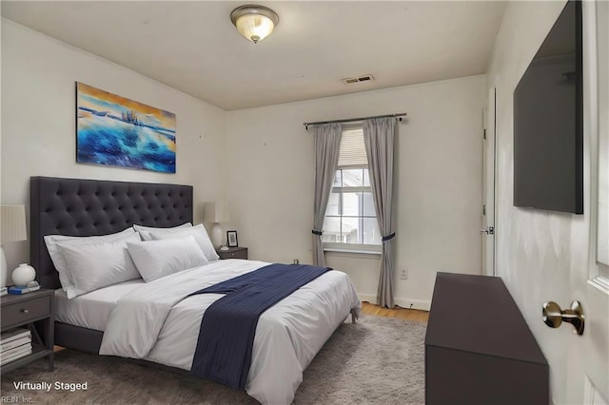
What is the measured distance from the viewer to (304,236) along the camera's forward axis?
437cm

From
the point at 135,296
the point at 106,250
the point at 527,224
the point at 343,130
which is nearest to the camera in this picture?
the point at 527,224

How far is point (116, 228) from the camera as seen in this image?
3.13 meters

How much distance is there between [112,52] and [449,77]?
3336 millimetres

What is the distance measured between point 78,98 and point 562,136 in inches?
134

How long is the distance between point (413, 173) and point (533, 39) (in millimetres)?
2392

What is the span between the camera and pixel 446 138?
3.65 meters

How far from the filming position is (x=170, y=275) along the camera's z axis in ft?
9.39

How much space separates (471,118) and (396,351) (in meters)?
2.51

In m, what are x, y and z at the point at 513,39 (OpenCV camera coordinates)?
(1.22, -0.95, 1.92)

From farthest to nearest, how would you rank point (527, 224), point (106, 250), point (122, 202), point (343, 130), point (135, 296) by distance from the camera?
point (343, 130), point (122, 202), point (106, 250), point (135, 296), point (527, 224)

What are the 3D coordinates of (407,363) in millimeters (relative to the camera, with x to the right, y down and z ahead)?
(773, 1208, 2469)

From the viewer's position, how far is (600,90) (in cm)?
70

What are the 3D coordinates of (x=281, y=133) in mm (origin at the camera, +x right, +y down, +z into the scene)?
(-317, -939, 4484)

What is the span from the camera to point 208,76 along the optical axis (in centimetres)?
350

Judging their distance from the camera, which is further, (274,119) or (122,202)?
(274,119)

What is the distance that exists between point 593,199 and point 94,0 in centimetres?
284

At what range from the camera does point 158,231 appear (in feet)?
11.0

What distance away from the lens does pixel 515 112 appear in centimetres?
164

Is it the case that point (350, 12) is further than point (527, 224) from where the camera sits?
Yes

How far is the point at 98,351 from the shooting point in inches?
91.3

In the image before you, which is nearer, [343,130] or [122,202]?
[122,202]

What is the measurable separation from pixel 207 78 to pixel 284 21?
1.44 meters
